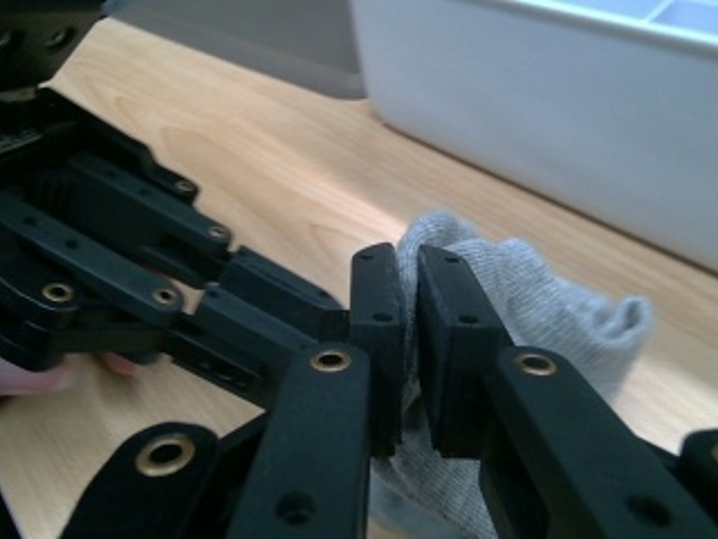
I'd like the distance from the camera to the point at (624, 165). 6.4 inches
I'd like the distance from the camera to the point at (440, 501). 3.7 inches
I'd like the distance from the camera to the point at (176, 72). 12.6 inches
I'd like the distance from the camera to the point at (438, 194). 8.4 inches
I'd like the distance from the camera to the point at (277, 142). 10.0 inches
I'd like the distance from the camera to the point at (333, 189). 8.8 inches
